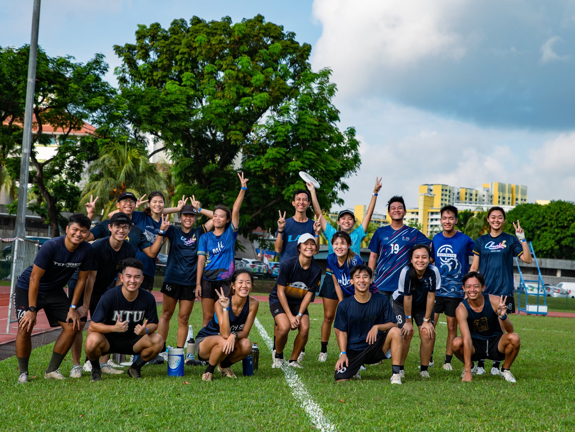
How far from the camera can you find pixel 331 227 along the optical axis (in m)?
7.91

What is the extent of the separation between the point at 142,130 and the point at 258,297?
9880 millimetres

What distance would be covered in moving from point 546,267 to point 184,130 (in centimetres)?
5511

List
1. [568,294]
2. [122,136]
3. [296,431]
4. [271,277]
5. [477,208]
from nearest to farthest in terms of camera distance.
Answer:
[296,431], [122,136], [271,277], [568,294], [477,208]

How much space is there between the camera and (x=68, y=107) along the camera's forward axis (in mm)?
24428

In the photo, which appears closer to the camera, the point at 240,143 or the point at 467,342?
the point at 467,342

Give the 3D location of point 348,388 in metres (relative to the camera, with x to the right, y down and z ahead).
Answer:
(0.63, 1.80, 5.60)

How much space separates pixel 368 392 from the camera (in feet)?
17.8

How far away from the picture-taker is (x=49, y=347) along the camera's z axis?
818cm

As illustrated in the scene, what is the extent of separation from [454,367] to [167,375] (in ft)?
12.7

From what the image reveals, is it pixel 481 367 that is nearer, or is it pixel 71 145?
pixel 481 367

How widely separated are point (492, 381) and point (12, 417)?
501 centimetres

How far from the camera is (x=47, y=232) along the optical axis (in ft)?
163

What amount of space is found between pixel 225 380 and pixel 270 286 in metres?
26.5

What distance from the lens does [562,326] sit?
1748 cm

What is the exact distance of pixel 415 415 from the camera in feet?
14.9

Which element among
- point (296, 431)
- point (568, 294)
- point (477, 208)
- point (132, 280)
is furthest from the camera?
point (477, 208)

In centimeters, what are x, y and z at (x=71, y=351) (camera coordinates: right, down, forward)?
(-334, 209, 820)

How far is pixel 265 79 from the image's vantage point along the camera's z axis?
26014 mm

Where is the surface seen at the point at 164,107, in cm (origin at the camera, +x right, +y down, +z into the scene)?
(-577, -510, 2499)

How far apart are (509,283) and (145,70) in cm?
2439

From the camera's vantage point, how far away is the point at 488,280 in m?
7.29

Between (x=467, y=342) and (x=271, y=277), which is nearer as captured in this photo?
(x=467, y=342)
